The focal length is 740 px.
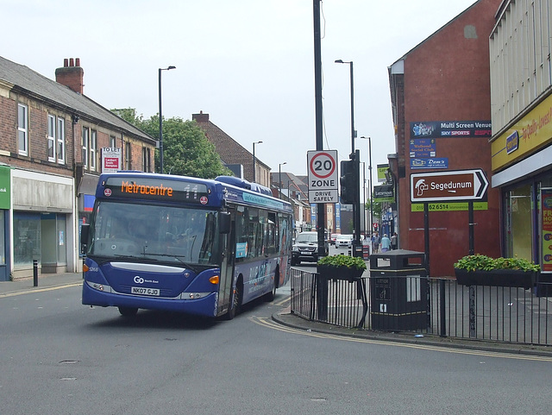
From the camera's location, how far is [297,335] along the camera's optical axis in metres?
12.2

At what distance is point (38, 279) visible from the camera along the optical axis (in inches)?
1082

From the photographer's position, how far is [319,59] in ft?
49.1

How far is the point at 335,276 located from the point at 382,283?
4.34ft

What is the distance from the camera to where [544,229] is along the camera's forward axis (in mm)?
18438

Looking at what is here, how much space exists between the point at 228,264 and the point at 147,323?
1.84m

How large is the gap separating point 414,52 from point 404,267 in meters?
14.7

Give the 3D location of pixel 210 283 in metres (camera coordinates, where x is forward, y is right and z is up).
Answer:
(12.50, -1.12, -1.29)

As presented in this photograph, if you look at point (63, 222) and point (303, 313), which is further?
point (63, 222)

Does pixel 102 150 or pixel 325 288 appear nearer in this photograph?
pixel 325 288

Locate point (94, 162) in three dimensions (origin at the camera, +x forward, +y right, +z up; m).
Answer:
(35.53, -8.78, 2.17)

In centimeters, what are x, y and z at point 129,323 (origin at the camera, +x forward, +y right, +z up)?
(1348, -268, -212)

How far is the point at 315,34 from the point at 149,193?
4.95 m

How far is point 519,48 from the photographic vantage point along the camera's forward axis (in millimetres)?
19719

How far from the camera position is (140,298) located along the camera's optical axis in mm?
12406

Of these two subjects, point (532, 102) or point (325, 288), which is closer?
point (325, 288)

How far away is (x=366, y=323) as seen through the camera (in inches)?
511

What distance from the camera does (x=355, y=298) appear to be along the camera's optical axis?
1306 cm

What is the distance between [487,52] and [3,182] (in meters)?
17.5

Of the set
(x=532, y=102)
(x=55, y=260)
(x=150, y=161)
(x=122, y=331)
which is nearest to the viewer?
(x=122, y=331)

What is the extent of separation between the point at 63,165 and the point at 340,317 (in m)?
21.4

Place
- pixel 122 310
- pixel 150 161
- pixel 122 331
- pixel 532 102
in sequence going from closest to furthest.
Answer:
pixel 122 331 → pixel 122 310 → pixel 532 102 → pixel 150 161

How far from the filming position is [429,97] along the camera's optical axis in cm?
2506
